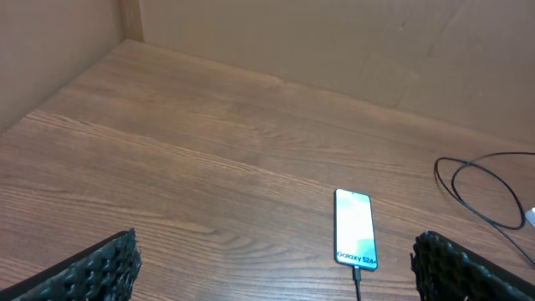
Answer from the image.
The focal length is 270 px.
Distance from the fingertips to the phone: forty-five centimetres.
